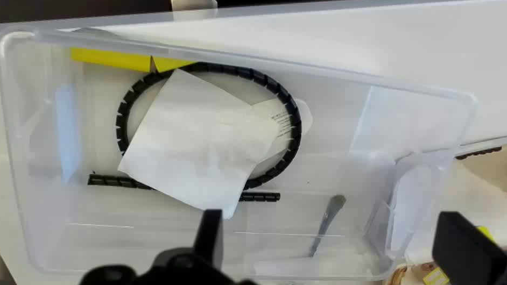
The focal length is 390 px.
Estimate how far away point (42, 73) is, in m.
0.338
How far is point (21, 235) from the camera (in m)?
0.442
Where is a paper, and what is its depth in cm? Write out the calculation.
Pixel: (203, 138)
Edge pixels: (144, 115), (249, 173)
Span in the image = √((249 - 144)² + (173 - 115)²) = 120 px
Physical span ≈ 12.1 cm
Depth = focal length × physical span / span in the image = 390 × 12.1 / 120 = 39.3 cm
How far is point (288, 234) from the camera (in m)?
0.494
